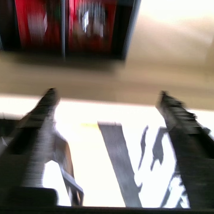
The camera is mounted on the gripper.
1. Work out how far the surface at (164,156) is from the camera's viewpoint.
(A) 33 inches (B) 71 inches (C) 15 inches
(A) 33 inches
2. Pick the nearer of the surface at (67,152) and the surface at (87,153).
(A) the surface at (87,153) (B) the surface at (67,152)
(B) the surface at (67,152)
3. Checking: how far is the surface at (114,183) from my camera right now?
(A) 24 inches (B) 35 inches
(B) 35 inches
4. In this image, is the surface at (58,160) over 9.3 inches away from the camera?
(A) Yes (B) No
(A) Yes
